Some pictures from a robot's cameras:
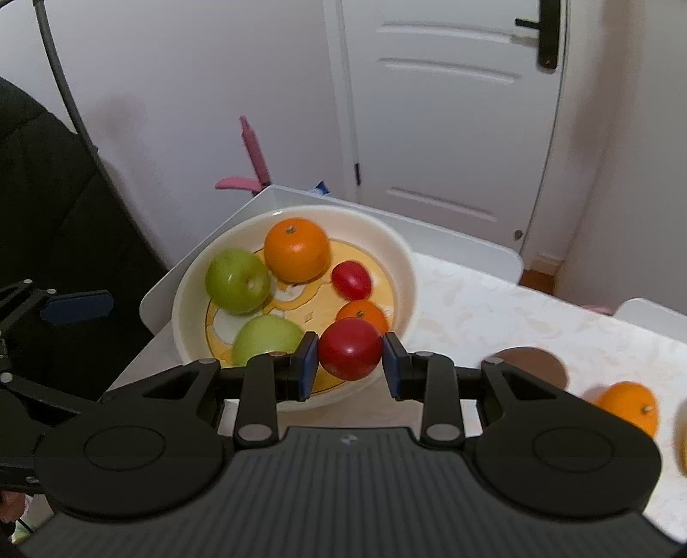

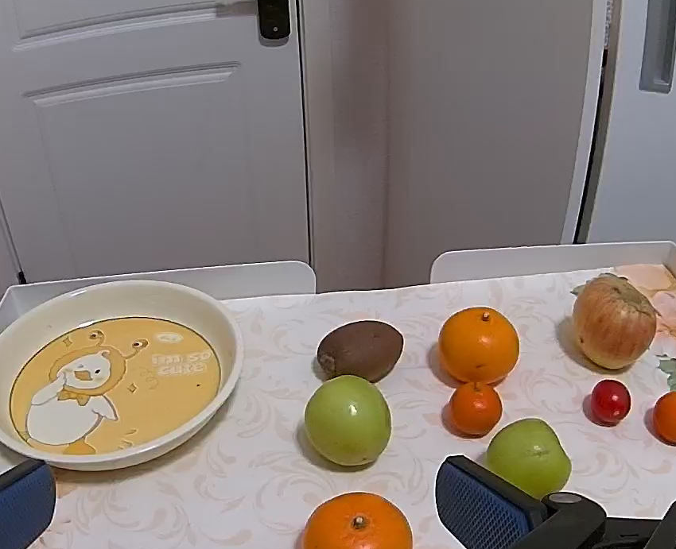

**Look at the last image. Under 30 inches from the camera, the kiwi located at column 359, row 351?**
Yep.

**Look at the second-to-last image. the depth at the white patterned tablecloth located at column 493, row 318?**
9.5 inches.

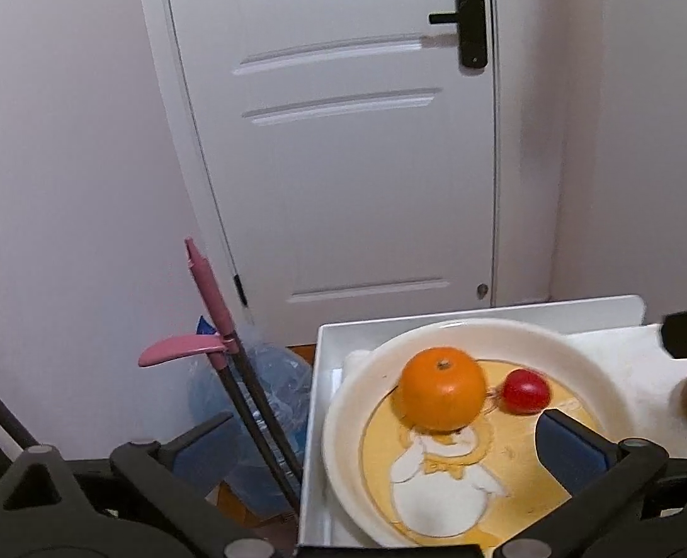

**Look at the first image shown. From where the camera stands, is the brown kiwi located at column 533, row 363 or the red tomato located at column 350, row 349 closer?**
The red tomato.

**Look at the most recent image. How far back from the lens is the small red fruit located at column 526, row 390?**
11.5 inches.

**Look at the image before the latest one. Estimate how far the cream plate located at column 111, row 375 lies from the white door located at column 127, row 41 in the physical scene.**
38.9 inches.

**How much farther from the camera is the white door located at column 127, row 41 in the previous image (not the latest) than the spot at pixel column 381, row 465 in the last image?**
34.8 inches.

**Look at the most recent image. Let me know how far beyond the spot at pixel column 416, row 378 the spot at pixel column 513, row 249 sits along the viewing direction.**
40.6 inches.

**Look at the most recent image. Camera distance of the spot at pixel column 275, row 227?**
51.5 inches.

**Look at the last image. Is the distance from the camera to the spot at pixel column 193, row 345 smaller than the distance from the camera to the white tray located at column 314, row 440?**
Nope.

